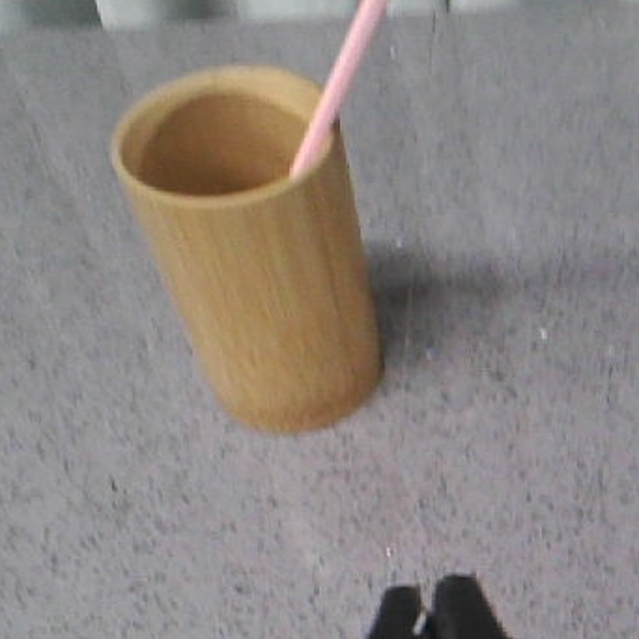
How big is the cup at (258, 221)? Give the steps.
Real size ≈ 14.6 cm
Edges: (194, 74), (342, 415)
Size in the image = √((342 − 194)² + (415 − 74)²) = 372 px
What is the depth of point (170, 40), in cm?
61.6
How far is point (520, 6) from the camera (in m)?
0.623
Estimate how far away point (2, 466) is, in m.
0.399
